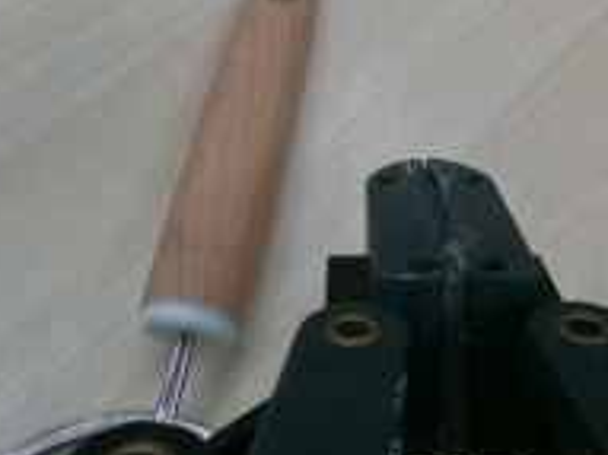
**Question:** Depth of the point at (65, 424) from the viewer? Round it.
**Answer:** Approximately 16 centimeters

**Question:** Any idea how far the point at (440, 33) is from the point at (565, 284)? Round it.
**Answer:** Approximately 9 centimeters

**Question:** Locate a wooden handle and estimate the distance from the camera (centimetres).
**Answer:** (237, 135), 17 centimeters

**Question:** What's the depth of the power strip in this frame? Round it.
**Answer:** Power strip not visible

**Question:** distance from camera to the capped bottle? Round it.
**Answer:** Capped bottle not visible

